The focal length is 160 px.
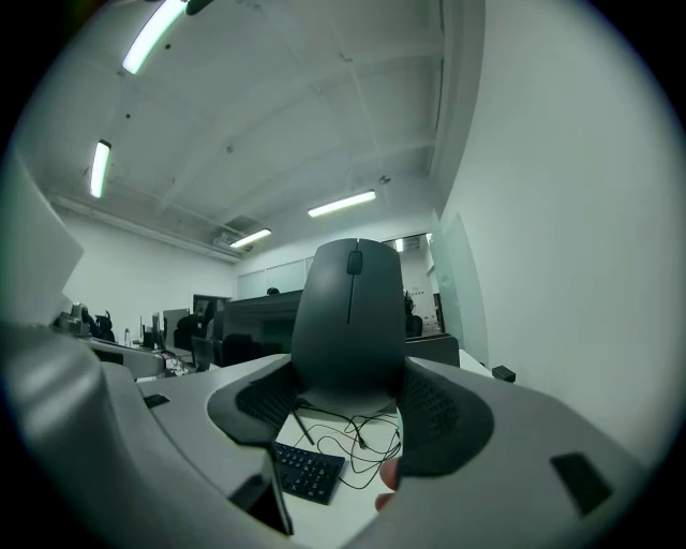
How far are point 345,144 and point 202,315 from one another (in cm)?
607.0

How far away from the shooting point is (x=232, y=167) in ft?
8.486

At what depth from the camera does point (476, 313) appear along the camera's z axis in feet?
5.915

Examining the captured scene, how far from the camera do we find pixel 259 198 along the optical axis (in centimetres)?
343.0

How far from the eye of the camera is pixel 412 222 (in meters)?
3.438

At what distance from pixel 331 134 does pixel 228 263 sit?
17.442 feet

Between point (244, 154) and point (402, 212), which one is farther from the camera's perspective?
point (402, 212)

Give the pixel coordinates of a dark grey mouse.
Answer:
(351, 317)

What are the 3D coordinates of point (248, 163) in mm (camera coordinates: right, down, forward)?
(-1950, -2256, 2625)

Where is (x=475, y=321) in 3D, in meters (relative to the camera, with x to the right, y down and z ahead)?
(1.781, 0.632, 1.808)

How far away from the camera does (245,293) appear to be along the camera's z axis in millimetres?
4906

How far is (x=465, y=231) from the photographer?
6.234ft

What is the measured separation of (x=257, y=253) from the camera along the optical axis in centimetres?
493.3

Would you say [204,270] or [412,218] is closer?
[412,218]

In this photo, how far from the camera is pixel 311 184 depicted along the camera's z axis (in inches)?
142.38

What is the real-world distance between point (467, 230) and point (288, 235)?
14.240 ft

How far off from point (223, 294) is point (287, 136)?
5.143m

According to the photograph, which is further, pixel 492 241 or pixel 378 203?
pixel 378 203
